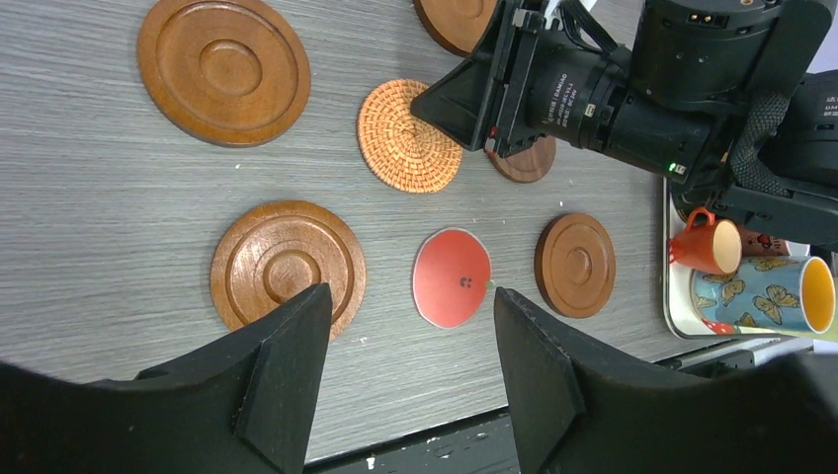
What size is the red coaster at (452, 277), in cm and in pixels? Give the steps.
Real size ≈ 8.7 cm
Edge pixels: (451, 228), (451, 328)
Size in the image = 328 - 228 = 100 px
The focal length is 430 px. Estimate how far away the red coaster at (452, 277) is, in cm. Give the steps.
Depth = focal length × real size / size in the image = 430 × 8.7 / 100 = 37.4 cm
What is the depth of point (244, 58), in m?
0.299
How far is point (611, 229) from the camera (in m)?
0.482
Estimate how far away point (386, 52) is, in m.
0.360
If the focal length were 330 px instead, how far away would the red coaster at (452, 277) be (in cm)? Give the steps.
Depth = focal length × real size / size in the image = 330 × 8.7 / 100 = 28.7 cm
